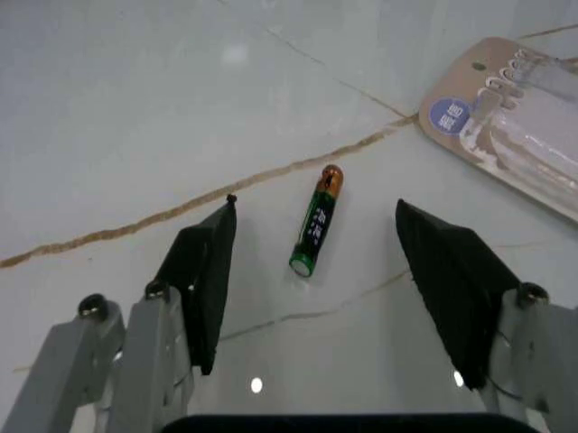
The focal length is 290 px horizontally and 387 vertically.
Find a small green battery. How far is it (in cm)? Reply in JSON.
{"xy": [314, 230], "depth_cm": 11.9}
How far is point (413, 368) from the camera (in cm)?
9.7
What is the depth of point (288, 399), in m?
0.095
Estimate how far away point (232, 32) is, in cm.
22.2
